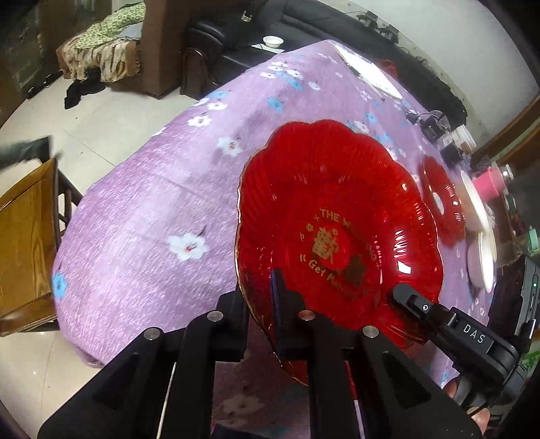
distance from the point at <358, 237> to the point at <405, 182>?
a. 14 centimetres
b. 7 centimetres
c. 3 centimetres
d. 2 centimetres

b

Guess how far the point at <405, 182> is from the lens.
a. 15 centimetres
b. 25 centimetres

a

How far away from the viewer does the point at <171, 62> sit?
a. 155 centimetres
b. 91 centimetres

b

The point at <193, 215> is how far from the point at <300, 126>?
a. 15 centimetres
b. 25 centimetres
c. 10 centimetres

c

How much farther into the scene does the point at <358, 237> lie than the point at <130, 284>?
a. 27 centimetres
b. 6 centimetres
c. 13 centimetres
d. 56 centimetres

b

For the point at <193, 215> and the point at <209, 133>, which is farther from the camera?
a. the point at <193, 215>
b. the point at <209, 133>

b

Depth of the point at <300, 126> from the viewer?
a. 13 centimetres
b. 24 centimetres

a

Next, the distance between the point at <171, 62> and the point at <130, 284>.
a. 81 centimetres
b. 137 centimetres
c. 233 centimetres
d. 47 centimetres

b

